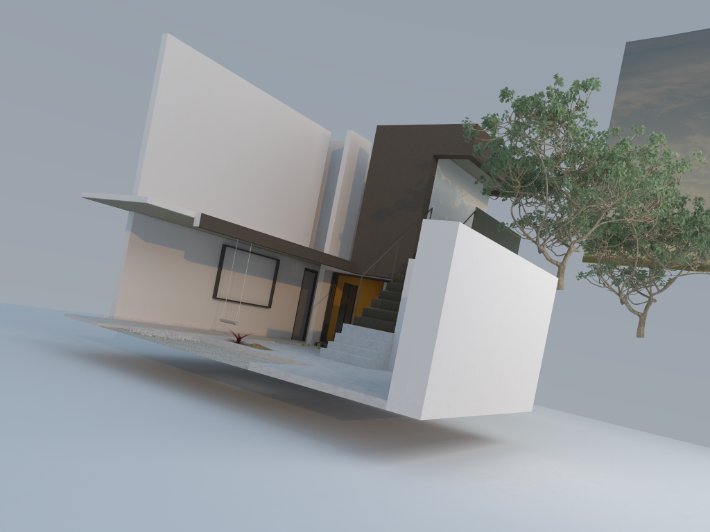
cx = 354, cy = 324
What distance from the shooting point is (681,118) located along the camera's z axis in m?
22.5

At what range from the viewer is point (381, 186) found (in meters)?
15.2

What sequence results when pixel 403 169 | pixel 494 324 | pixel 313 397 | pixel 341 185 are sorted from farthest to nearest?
pixel 341 185, pixel 403 169, pixel 313 397, pixel 494 324

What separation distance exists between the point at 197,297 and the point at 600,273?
1129 centimetres

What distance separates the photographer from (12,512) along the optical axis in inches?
158

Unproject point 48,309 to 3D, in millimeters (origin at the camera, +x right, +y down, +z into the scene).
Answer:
(-9659, -436, 19272)

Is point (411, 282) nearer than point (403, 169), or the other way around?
point (411, 282)

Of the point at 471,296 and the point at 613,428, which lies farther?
the point at 613,428

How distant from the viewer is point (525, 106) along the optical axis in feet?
33.5

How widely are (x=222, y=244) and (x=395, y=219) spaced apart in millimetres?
4160

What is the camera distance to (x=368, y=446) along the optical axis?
27.0ft

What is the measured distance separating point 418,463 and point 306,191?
10.3 metres

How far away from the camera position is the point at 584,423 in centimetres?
1659

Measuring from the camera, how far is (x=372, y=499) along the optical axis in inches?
230

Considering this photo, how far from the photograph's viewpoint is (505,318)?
886 cm

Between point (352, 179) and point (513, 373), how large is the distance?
29.0ft

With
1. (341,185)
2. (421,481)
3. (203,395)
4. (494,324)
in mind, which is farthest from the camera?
(341,185)

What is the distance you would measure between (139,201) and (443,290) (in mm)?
6002

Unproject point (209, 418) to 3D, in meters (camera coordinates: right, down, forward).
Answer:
(-1.90, 1.25, 8.03)

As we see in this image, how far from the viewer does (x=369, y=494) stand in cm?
602

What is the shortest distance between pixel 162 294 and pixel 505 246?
8.67m

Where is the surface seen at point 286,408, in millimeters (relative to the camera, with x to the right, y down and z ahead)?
(-1118, 1371, 9921)

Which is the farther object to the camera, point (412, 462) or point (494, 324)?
point (494, 324)
